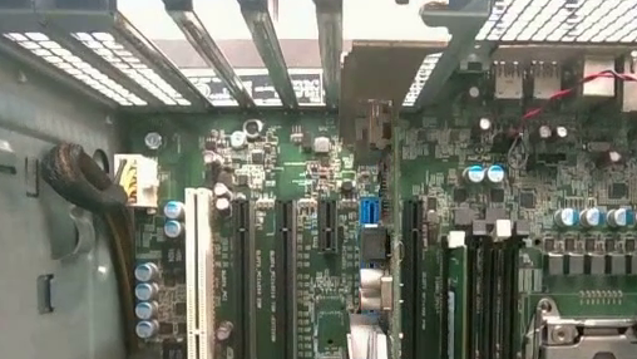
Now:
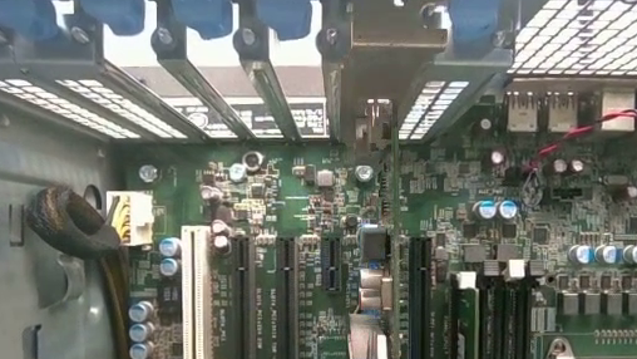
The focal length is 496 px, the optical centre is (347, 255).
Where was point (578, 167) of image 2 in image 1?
[562, 133]
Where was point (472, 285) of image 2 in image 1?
[461, 243]
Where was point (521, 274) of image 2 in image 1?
[507, 233]
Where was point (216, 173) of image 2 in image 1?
[218, 140]
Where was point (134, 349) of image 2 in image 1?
[140, 307]
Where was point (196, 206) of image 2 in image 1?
[198, 171]
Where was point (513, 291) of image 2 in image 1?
[501, 252]
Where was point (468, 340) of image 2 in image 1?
[458, 297]
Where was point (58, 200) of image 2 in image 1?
[70, 154]
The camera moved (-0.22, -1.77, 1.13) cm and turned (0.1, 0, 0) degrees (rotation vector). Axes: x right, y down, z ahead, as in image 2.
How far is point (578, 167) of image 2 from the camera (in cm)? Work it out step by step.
Match in image 1: (562, 133)
Lens distortion: small
Corrected for the turn = (562, 133) rotated by (-0.1, 0, 0) degrees = (562, 134)
Parallax in y = 134 - 167 = -33 px
Pixels from centre = 134 - 255 = -121 px
Depth = (focal length · move down - pixels from centre · move ahead) / parallax = (496 · (-1.77) - (-121) · 1.13) / (-33) = (-877.92 - (-136.73)) / (-33) = -741.19 / (-33) = 22.5 cm
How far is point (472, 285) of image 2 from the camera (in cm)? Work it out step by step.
Match in image 1: (461, 243)
Lens distortion: small
Corrected for the turn = (461, 243) rotated by (-0.1, 0, 0) degrees = (461, 244)
Parallax in y = 244 - 285 = -41 px
Pixels from centre = 244 - 255 = -11 px
Depth = (focal length · move down - pixels from centre · move ahead) / parallax = (496 · (-1.77) - (-11) · 1.13) / (-41) = (-877.92 - (-12.43)) / (-41) = -865.49 / (-41) = 21.1 cm
